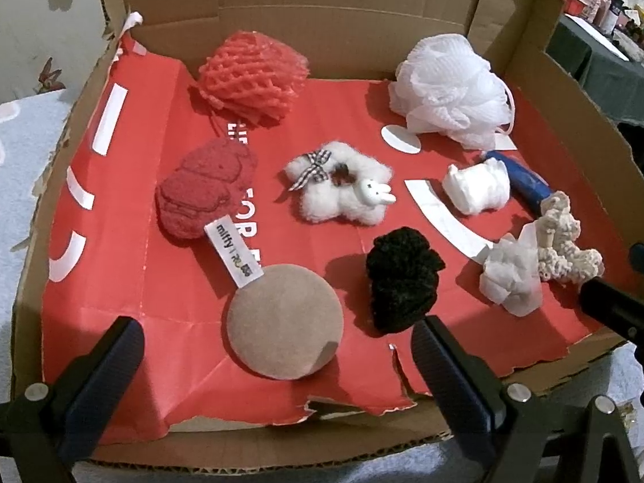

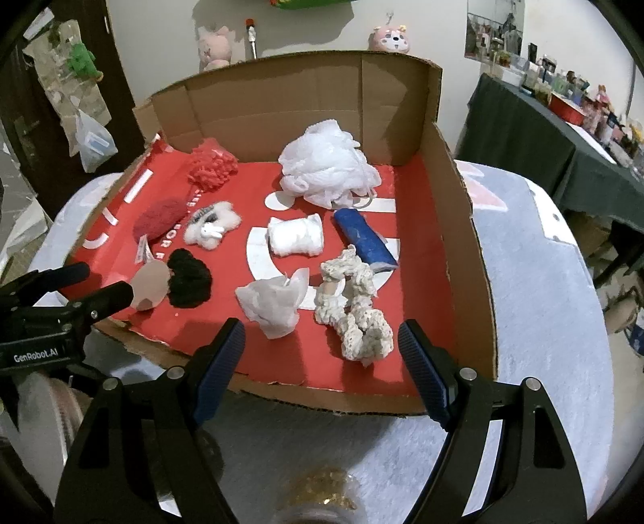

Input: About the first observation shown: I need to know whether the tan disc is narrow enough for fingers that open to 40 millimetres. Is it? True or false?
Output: false
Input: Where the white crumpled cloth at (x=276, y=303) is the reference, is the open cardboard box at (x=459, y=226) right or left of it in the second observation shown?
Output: right
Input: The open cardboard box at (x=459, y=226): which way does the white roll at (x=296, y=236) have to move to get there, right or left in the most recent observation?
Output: right
